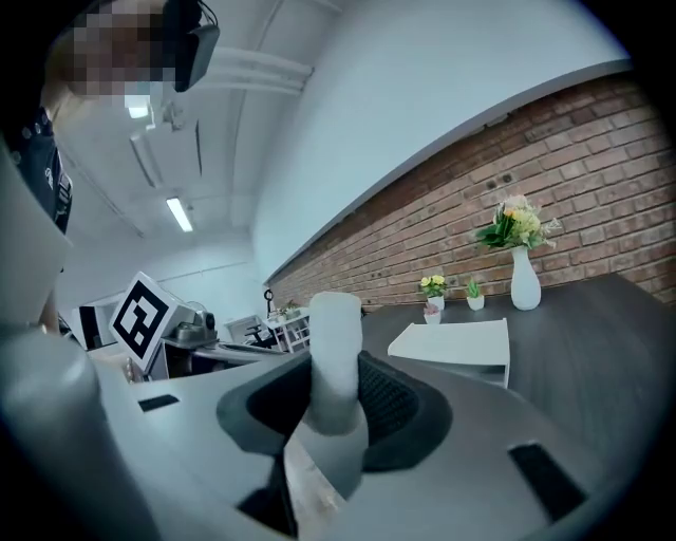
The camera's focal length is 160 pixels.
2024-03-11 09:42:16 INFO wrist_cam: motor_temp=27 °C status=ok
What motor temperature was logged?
27 °C
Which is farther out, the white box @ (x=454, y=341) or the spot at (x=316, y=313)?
The farther one is the white box @ (x=454, y=341).
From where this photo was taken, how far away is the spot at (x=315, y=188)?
It's about 115.3 centimetres away.
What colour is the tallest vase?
The tallest vase is white.
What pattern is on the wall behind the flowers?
It has a pattern of staggered bricks.
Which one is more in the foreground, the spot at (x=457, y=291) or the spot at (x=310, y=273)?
It's the spot at (x=457, y=291).
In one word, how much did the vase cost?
I can't tell the vase's price from the photo.
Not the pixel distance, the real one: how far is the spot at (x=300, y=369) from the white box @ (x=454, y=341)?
33.6 centimetres
